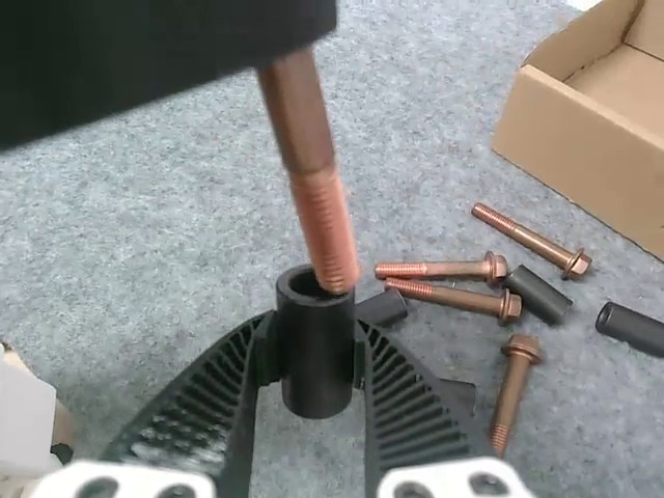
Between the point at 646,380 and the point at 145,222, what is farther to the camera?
the point at 145,222

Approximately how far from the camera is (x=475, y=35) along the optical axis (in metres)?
0.406

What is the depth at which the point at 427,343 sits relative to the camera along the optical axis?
0.847 ft

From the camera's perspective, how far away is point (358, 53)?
1.281 ft

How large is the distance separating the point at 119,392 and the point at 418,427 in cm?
20.4

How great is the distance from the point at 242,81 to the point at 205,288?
7.19 inches

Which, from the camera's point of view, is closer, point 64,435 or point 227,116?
point 64,435

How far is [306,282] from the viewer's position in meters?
0.126

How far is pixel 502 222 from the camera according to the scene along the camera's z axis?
0.291m

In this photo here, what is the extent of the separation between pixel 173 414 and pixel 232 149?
26.8 cm

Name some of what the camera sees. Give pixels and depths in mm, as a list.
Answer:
- black sleeve (314, 348): 116 mm

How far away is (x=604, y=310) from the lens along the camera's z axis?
0.258 meters

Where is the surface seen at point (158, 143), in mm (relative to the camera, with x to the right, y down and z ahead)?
(-132, -76, 336)

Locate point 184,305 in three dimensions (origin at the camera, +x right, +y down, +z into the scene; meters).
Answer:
(-0.090, 0.032, 0.268)

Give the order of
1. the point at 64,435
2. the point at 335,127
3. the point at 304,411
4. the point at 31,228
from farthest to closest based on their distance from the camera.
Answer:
the point at 335,127 → the point at 31,228 → the point at 64,435 → the point at 304,411

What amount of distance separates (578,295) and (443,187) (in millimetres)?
106

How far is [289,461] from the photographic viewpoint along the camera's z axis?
0.745 feet

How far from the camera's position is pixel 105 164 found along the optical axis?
32.5 cm
